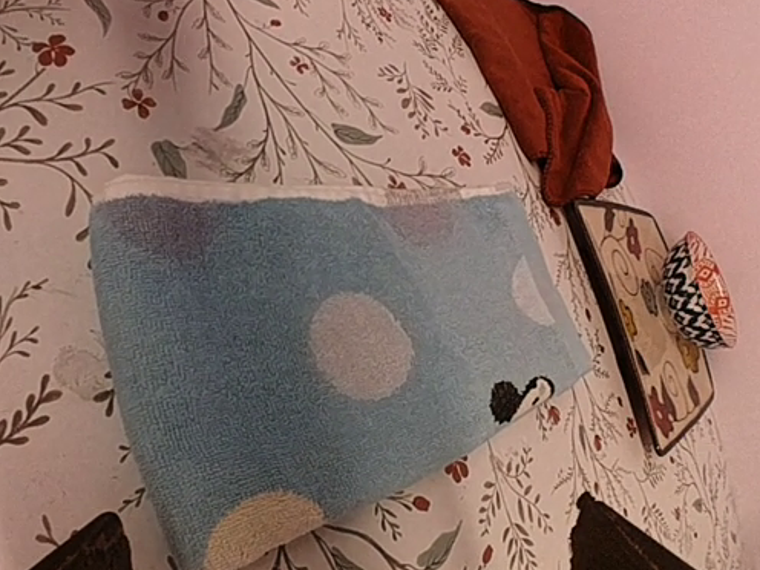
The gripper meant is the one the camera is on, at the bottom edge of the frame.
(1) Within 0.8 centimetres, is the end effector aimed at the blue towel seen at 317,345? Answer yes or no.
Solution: No
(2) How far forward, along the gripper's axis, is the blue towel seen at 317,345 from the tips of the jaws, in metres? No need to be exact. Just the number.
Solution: 0.10
